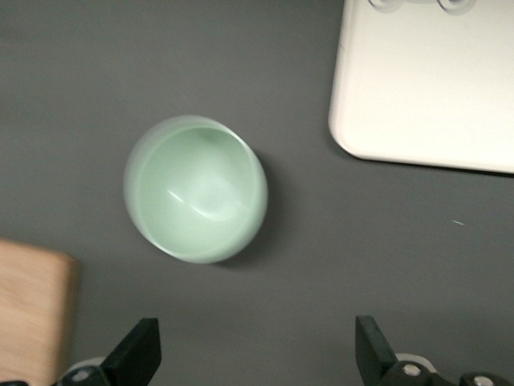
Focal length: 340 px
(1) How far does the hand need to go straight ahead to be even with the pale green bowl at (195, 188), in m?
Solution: About 0.219 m.
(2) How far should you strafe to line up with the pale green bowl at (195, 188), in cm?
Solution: Left 8.5 cm.
